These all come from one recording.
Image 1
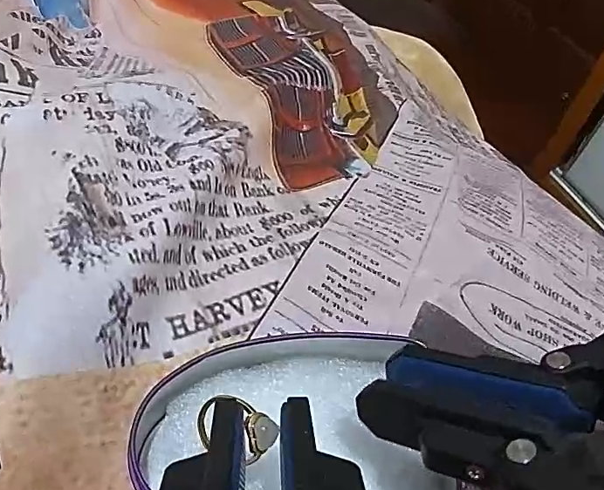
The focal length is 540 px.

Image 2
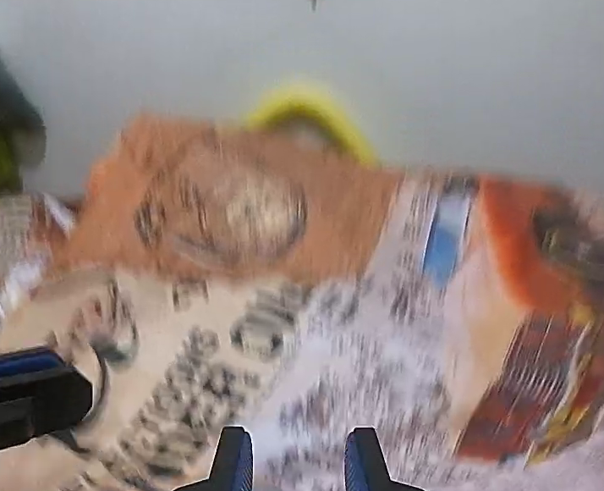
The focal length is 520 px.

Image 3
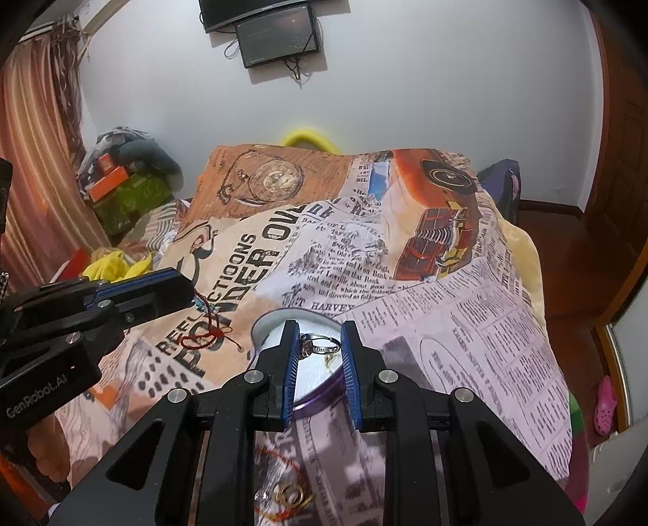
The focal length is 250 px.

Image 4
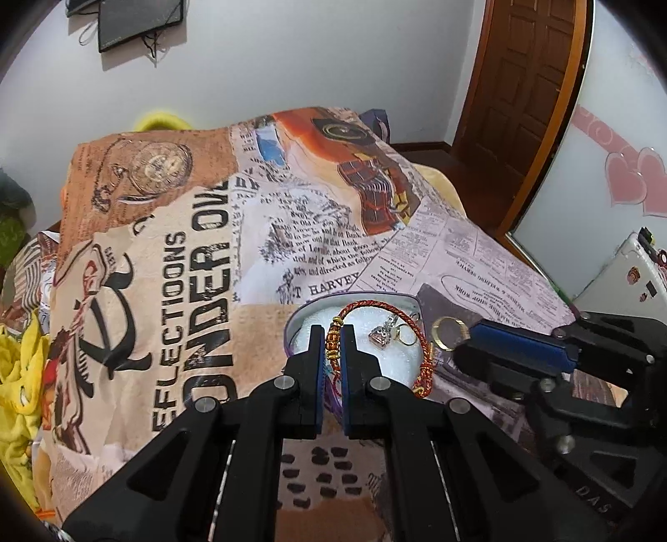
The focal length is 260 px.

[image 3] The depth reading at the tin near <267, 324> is twenty-three centimetres.
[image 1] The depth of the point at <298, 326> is twenty-one centimetres.
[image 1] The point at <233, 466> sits nine centimetres from the camera.
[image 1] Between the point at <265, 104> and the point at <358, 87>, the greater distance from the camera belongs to the point at <358, 87>.
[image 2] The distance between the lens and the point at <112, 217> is sixty-six centimetres.
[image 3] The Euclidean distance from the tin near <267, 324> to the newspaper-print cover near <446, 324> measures seventeen centimetres.
